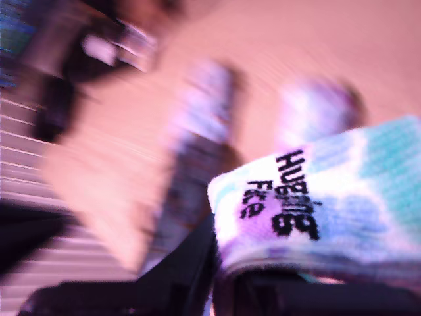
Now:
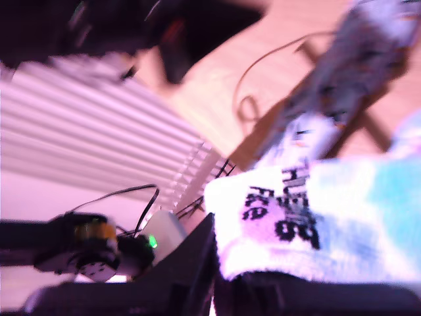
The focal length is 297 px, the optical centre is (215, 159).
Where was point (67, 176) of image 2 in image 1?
[14, 301]
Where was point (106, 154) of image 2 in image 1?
[51, 267]
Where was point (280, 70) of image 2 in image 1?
[156, 174]
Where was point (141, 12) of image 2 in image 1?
out of view
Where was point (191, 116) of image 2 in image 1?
[97, 225]
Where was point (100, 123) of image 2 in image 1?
hidden
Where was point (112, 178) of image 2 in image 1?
hidden
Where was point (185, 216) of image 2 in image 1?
hidden
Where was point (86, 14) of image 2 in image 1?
out of view
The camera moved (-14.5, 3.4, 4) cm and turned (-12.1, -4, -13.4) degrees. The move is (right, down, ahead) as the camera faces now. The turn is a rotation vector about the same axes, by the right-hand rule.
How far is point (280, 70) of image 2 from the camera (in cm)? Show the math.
In image 1: (156, 174)
Lens distortion: small
Corrected for the turn = (156, 174) rotated by (12.1, 4, 13.4) degrees = (182, 100)
Parallax in x = 182 − 280 = -98 px
Pixels from centre = 182 − 215 = -33 px
Depth = (focal length × move right − pixels from centre × move ahead) / parallax = (297 × (-14.5) − (-33) × 4) / (-98) = (-4306.5 − (-132)) / (-98) = -4174.5 / (-98) = 42.6 cm
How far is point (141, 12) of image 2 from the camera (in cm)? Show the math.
In image 1: out of view, so can't triangulate
Depth by eye ≈ 19.5 cm
